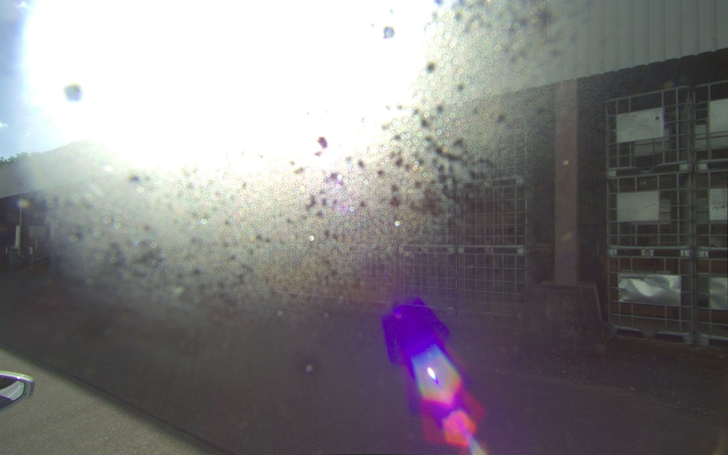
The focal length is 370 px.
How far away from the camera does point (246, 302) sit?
28.8 ft

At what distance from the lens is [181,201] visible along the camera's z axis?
100 feet

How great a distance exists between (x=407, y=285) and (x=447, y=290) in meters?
0.92

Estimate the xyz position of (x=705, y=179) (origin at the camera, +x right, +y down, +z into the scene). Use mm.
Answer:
(5612, -865, 6126)

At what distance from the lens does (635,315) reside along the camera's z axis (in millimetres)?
6572

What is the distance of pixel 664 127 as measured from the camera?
524cm

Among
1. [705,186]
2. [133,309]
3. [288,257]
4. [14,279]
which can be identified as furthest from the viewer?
[14,279]

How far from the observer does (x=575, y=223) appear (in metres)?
5.83

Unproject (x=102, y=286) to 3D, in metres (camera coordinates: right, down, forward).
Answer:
(-8.30, 1.59, 11.77)

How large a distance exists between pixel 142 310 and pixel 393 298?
5.32 m

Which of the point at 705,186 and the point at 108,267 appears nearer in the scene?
the point at 705,186

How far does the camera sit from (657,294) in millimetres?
5259

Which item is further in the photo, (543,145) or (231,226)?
(231,226)

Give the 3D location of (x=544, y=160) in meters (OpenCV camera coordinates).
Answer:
(7.28, -2.86, 15.07)

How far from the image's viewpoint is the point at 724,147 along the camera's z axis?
4.93 metres

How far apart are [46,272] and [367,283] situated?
16.4 meters

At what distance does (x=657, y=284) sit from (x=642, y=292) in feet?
0.70

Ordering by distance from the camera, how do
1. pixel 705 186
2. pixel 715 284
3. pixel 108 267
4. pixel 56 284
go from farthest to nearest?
pixel 108 267 > pixel 56 284 > pixel 705 186 > pixel 715 284

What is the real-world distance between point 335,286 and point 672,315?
7081 millimetres

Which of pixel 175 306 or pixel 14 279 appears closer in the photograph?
pixel 175 306

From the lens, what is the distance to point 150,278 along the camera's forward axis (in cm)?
1361

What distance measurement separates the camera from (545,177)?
17.2 m

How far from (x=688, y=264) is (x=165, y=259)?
1519 centimetres
